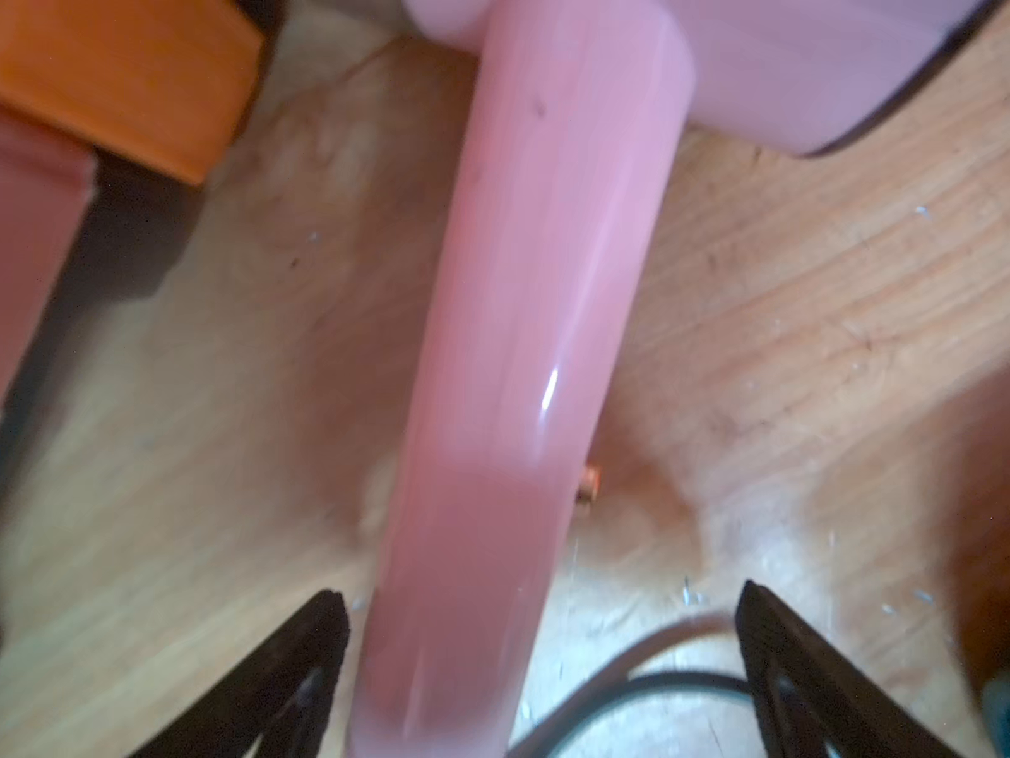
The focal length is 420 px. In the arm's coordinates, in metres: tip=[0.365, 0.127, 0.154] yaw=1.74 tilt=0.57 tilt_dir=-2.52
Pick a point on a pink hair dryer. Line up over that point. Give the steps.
Pink hair dryer: at (598, 74)
Spot straight below the gripper: (547, 611)
Gap right in the image: about 0.015 m
Gap up in the image: about 0.096 m
Image right, in the arm's axes = (cos(yaw), sin(yaw)) = (cos(1.74), sin(1.74)) = (-0.168, 0.986)
Image up, in the arm's axes = (-sin(yaw), cos(yaw)) = (-0.986, -0.168)
Move = gap right * image right + gap up * image up = 0.015 * (-0.168, 0.986) + 0.096 * (-0.986, -0.168) = (-0.097, -0.001) m
Target = tip + move = (0.365, 0.127) + (-0.097, -0.001) = (0.268, 0.126) m
Length of the move = sqrt((-0.097)^2 + (-0.001)^2) = 0.097 m
Lined up before moving (within 0.02 m)? 0.097 >= 0.02, so no
